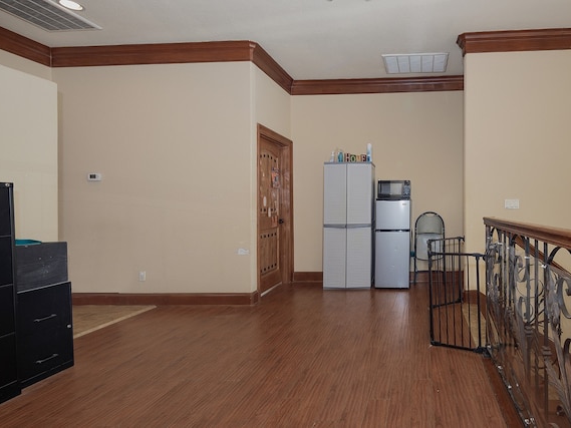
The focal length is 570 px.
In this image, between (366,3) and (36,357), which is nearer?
(36,357)

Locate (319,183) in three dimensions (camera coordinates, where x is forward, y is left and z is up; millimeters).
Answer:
(8574, -511, 451)

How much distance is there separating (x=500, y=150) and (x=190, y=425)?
477 cm

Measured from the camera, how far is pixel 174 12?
18.2 ft

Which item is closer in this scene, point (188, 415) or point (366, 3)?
point (188, 415)

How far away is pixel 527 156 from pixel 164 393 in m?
4.73

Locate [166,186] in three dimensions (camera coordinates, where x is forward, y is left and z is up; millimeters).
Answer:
(6695, 1400, 318)

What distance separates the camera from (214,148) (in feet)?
21.7

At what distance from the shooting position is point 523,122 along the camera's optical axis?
6.36 meters

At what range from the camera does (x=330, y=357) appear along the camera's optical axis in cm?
447

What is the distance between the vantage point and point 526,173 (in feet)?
20.8

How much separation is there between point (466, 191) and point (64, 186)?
15.4 ft

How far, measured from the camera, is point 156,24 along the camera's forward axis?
5.89 metres

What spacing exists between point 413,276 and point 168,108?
13.7 ft

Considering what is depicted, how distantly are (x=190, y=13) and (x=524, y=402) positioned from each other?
4.47 meters

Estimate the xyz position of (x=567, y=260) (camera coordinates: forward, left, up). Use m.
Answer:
(6.16, -3.03, -0.50)

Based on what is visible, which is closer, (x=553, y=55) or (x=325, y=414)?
(x=325, y=414)

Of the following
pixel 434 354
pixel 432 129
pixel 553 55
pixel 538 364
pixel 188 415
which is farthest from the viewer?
pixel 432 129

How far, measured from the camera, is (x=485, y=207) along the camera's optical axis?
21.1 ft

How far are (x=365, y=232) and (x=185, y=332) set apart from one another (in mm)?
3355

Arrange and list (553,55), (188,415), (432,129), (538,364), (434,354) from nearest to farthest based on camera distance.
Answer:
(538,364)
(188,415)
(434,354)
(553,55)
(432,129)

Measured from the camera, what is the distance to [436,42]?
6.52 m

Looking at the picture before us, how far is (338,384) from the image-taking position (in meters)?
3.81
